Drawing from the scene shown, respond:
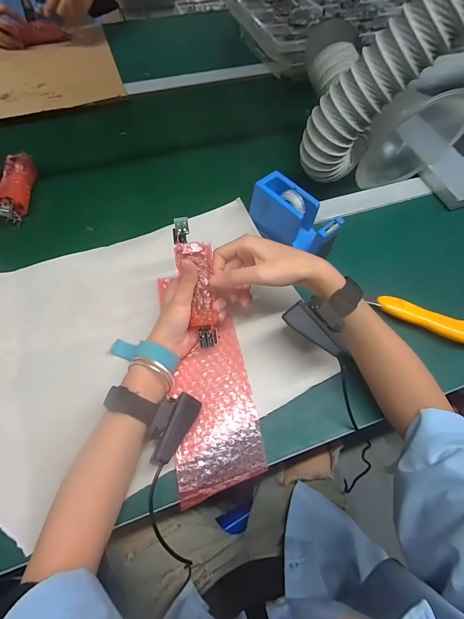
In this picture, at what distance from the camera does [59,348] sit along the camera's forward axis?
0.388 meters

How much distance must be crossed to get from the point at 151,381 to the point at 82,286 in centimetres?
18.6

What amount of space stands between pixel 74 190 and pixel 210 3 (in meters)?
1.277

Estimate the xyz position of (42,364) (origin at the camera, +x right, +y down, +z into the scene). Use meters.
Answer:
(-0.232, 0.067, 0.377)

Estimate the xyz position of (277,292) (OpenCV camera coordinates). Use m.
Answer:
(0.065, -0.025, 0.437)

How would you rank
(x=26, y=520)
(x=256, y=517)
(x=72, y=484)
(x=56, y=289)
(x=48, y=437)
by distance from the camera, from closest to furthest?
(x=72, y=484) → (x=26, y=520) → (x=48, y=437) → (x=56, y=289) → (x=256, y=517)

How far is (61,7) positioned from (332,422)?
38.60 inches

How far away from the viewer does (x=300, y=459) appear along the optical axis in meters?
0.565

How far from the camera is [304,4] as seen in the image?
777mm

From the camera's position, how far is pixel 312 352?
1.250 feet

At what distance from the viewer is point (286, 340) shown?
38.7cm

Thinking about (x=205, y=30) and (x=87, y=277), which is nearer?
(x=87, y=277)

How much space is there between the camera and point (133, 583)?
18.95 inches

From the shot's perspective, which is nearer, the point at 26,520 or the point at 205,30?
the point at 26,520

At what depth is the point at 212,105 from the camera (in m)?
0.701

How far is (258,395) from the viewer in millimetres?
364

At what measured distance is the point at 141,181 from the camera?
1.911ft

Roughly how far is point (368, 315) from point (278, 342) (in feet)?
0.365

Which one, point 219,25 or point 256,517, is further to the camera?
point 219,25

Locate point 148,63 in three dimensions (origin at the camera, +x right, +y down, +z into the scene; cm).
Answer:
(-19.0, -55.8, 69.7)

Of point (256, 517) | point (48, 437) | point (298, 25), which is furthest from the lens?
point (298, 25)

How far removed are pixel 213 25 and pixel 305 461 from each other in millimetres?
1007

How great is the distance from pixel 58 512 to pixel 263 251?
11.95 inches
